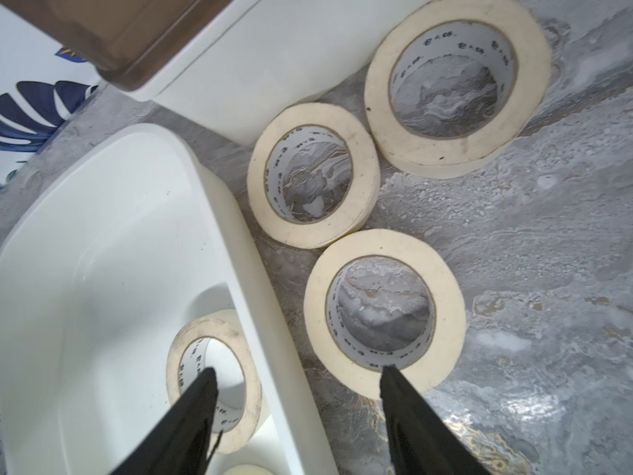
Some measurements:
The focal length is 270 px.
wrist-cam end effector alignment to the brown lid at [127, 35] - left by 9.5 cm; up by 11.3 cm
L/R offset from the gripper to the roll at [307, 124] - right by 0.3 cm
wrist-cam vertical offset from the tool axis to the roll at [307, 124] - up by 6.3 cm
lens-to-brown lid at [127, 35] distance - 14.3 cm
the roll at [307, 124] forward offset from fingertips along the tool axis - 17.9 cm
